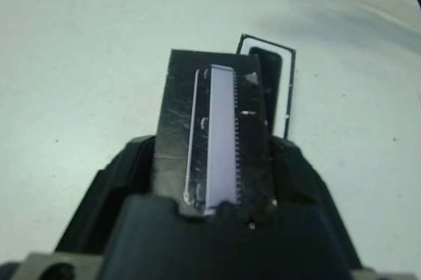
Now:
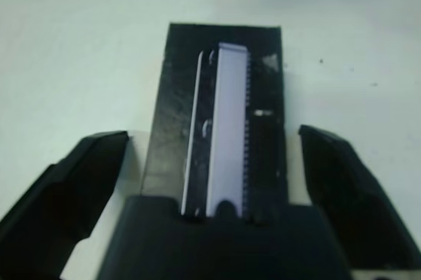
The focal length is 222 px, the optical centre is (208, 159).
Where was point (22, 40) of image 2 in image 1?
[142, 30]
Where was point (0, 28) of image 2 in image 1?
[127, 18]
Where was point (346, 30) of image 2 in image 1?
[324, 76]
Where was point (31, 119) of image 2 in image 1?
[146, 72]
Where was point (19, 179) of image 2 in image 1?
[137, 99]
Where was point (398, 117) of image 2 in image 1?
[345, 122]
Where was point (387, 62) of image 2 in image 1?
[344, 96]
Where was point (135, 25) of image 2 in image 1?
[211, 42]
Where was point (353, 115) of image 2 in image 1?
[323, 115]
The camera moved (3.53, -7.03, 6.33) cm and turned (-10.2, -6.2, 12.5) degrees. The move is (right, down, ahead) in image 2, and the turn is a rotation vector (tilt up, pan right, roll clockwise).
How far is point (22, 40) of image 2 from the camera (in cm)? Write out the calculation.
Same point in image 1: (142, 30)
Lens distortion: small
With the camera's turn undone = (142, 30) rotated by (10.2, 6.2, -12.5) degrees = (128, -6)
Shift in x = 128 - 22 = 106 px
Pixels from centre = 128 - 208 = -80 px
Depth = (focal length * move right - pixels from centre * move ahead) / shift = (222 * 3.53 - (-80) * 6.33) / 106 = (783.66 - (-506.4)) / 106 = 1290.06 / 106 = 12.2 cm
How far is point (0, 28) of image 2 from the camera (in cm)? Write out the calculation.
Same point in image 1: (127, 18)
Lens distortion: too large to triangulate
Estimated depth ≈ 12.0 cm
